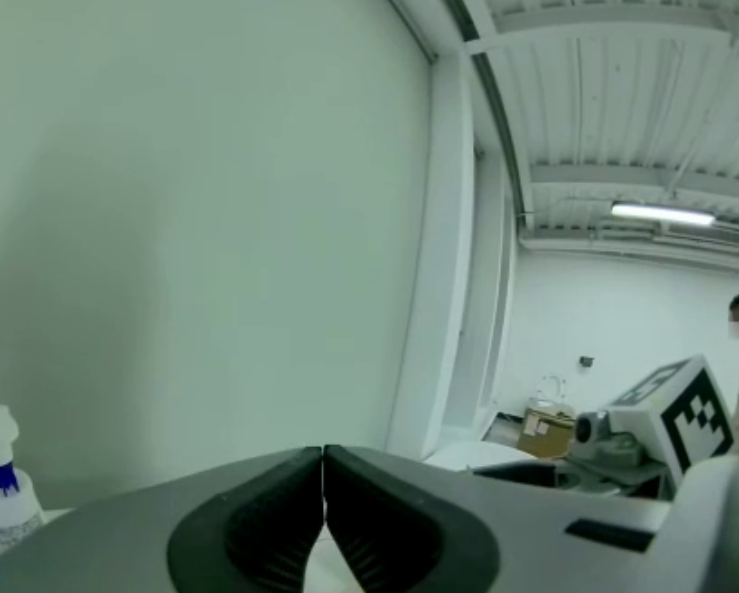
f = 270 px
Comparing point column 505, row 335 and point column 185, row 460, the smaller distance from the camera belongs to point column 185, row 460.
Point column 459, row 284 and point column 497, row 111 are 1.5 m apart.
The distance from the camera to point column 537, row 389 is 3.1 m.
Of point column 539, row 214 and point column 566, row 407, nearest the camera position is point column 566, row 407.
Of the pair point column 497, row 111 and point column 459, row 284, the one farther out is point column 497, row 111.
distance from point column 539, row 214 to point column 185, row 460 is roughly 4.0 m
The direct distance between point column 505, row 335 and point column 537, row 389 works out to 1.1 m.
